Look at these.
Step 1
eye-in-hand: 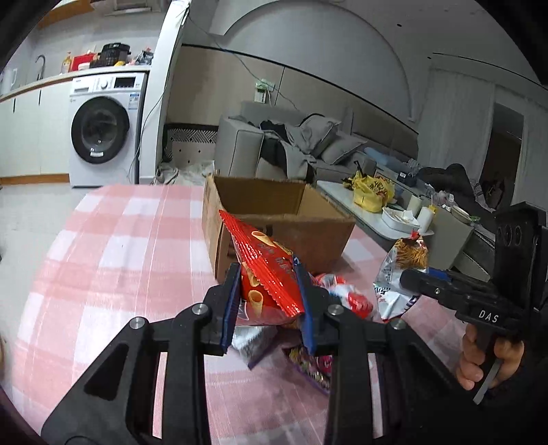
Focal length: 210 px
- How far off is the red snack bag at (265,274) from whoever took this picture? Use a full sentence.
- The camera is separated from the red snack bag at (265,274) by 0.11 m.
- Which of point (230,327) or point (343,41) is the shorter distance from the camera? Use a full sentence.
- Comparing point (230,327) and point (343,41), the smaller distance from the camera belongs to point (230,327).
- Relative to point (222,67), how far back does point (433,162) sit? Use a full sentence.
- From the viewpoint, point (433,162) is farther than point (222,67) by approximately 1.51 m.
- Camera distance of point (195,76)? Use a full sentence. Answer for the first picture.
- From the look of it, point (195,76) is 2.05 m from the camera.
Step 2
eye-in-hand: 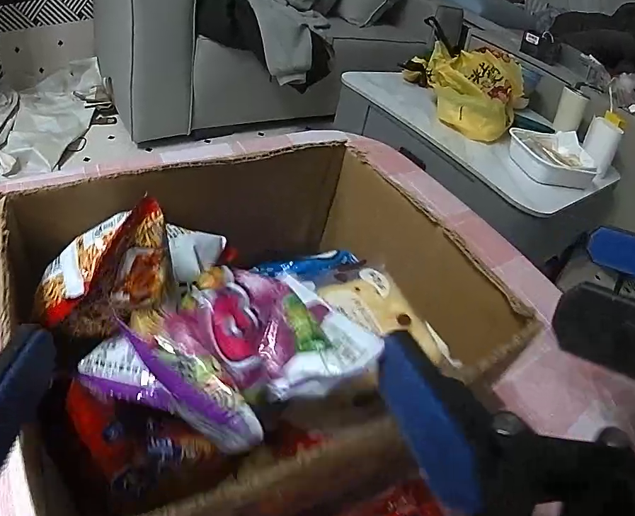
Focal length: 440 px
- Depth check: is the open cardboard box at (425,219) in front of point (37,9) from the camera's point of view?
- yep
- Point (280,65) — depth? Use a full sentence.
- The camera sees point (280,65) at a depth of 1.51 m.
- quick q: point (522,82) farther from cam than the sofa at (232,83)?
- nope
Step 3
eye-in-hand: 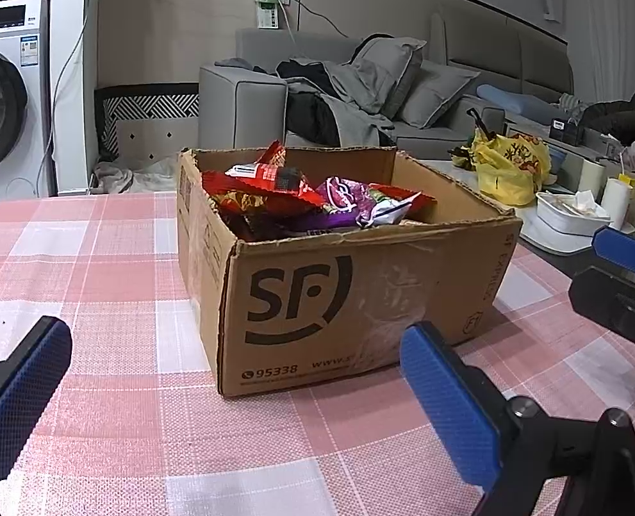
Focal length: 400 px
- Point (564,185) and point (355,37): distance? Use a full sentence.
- The real-world distance between point (564,185) and point (355,37) is approximately 1.81 m.
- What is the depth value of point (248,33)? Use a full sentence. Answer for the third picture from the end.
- The estimated depth of point (248,33) from the camera is 1.95 m.
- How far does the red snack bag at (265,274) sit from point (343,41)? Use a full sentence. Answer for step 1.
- The distance of point (343,41) from the red snack bag at (265,274) is about 3.73 m.
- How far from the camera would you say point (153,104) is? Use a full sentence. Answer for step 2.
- Point (153,104) is at a depth of 1.46 m.
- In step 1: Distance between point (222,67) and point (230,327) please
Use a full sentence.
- Going straight from point (222,67) to point (230,327) covers 2.79 m.
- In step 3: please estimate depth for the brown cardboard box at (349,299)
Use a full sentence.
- The distance between the lens and the brown cardboard box at (349,299) is 0.27 m.
